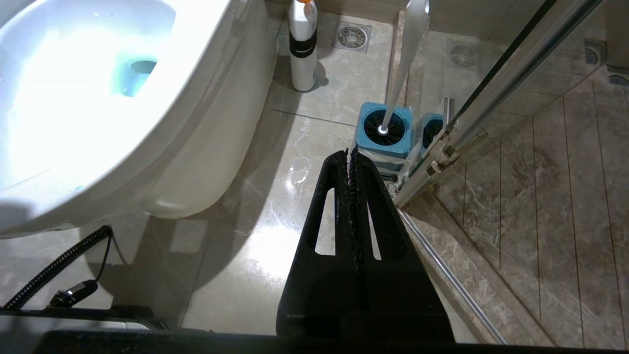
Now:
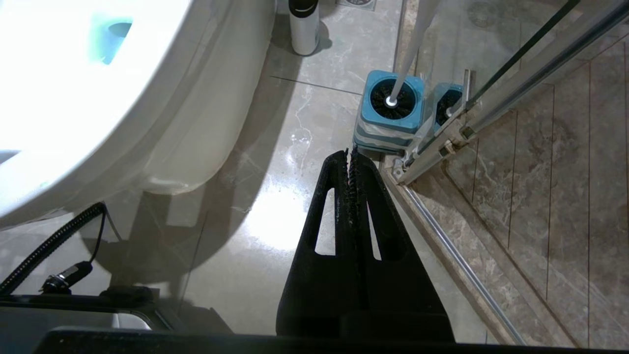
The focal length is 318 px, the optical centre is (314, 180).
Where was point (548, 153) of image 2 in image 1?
[532, 179]
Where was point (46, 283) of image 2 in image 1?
[54, 299]
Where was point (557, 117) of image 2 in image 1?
[537, 146]
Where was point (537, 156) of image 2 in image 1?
[522, 182]
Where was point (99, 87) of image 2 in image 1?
[129, 109]
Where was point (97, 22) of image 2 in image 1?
[121, 60]
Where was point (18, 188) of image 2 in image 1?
[55, 193]
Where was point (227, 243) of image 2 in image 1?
[229, 265]
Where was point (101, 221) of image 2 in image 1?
[107, 245]
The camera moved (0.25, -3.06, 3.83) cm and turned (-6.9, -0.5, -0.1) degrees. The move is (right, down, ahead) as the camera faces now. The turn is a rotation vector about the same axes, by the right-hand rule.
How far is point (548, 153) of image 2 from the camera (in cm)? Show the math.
Same point in image 1: (532, 179)
Lens distortion: small
Without the rotation = (532, 179) rotated by (6.9, 0.5, 0.1) degrees = (538, 141)
Shift in y = 141 - 153 = -12 px
Pixels from centre = 141 - 180 = -39 px
Depth = (focal length * move down - pixels from centre * move ahead) / shift = (318 * (-3.06) - (-39) * 3.83) / (-12) = (-973.08 - (-149.37)) / (-12) = -823.71 / (-12) = 68.6 cm
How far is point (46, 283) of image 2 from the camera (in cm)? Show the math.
Same point in image 1: (54, 299)
Lens distortion: small
Without the rotation = (54, 299) rotated by (6.9, 0.5, 0.1) degrees = (68, 256)
Shift in y = 256 - 283 = -27 px
Pixels from centre = 256 - 180 = 76 px
Depth = (focal length * move down - pixels from centre * move ahead) / shift = (318 * (-3.06) - 76 * 3.83) / (-27) = (-973.08 - 291.08) / (-27) = -1264.16 / (-27) = 46.8 cm
